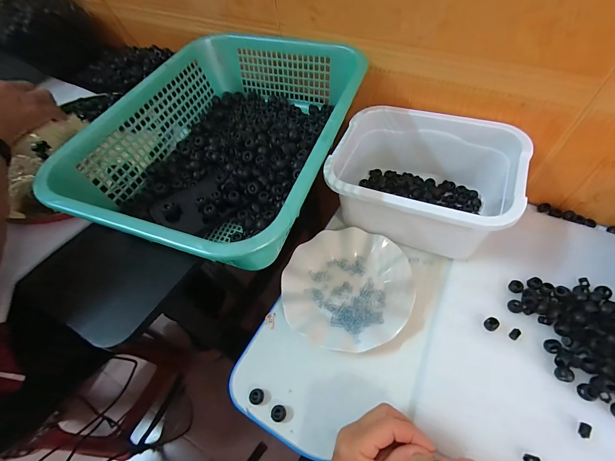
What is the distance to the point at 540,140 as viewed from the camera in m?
0.416

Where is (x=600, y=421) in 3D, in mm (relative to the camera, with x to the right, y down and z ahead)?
(318, 208, 306)

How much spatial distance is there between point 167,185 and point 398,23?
383 mm

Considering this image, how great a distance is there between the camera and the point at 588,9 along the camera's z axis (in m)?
0.301

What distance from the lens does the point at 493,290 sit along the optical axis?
398 mm

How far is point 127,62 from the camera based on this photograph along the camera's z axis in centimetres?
64.7

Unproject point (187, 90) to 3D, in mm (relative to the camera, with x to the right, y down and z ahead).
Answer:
(-193, -225, 494)

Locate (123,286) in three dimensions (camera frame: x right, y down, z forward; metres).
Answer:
(-0.238, 0.074, 0.394)

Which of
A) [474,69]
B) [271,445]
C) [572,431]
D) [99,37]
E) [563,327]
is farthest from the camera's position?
[271,445]

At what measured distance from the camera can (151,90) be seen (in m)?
0.440

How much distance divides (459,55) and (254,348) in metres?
0.480

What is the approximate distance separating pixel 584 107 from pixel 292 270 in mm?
435

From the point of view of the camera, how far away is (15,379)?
505 millimetres

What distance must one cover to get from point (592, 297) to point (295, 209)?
40.8cm

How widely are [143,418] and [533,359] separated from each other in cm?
102.6

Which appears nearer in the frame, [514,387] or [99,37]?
[514,387]

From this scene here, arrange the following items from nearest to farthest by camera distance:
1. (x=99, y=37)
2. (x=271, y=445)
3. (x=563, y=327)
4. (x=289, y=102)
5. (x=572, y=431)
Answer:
(x=572, y=431) → (x=563, y=327) → (x=289, y=102) → (x=99, y=37) → (x=271, y=445)

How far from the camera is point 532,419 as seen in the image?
313 mm

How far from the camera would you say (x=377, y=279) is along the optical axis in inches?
17.10

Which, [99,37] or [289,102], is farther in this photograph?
[99,37]

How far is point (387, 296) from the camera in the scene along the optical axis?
413mm

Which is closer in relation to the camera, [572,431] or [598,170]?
[572,431]

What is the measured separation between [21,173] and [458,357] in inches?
27.26
